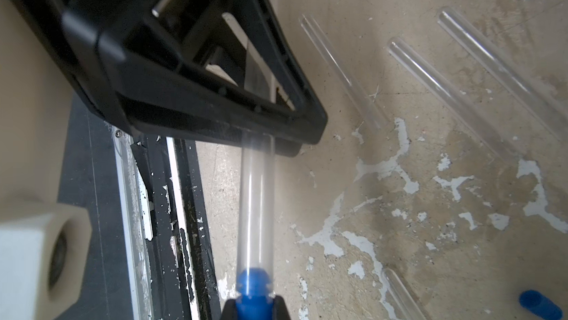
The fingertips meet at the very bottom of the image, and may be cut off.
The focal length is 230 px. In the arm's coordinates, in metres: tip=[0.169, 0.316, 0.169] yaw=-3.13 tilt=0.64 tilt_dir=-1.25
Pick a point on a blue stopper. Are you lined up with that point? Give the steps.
Blue stopper: pixel (254, 309)
Going straight down, the gripper lands at: (252, 311)
Gap right in the image ~ 0.003 m
Gap up in the image ~ 0.005 m
Image right, in the arm's axes = (cos(yaw), sin(yaw)) = (cos(-3.13), sin(-3.13)) = (-1.000, -0.012)
Image up, in the arm's axes = (-sin(yaw), cos(yaw)) = (0.012, -1.000)
Move = gap right * image right + gap up * image up = 0.003 * (-1.000, -0.012) + 0.005 * (0.012, -1.000) = (-0.003, -0.005) m
New position = tip + move = (0.169, 0.316) + (-0.003, -0.005) = (0.166, 0.311) m
Length of the move = sqrt((-0.003)**2 + (-0.005)**2) = 0.006 m
Lined up (within 0.02 m)? 0.006 < 0.02, so yes
